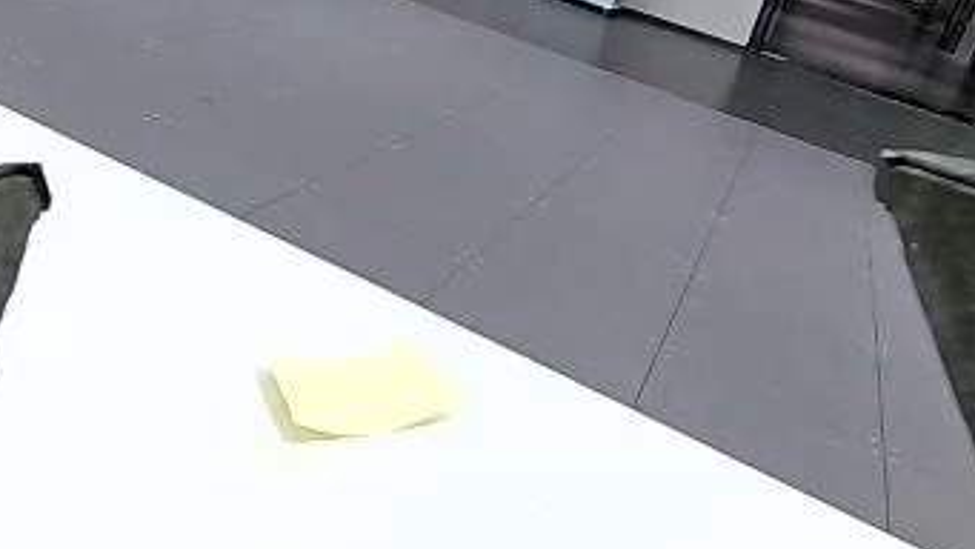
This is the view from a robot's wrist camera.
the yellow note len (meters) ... 0.083
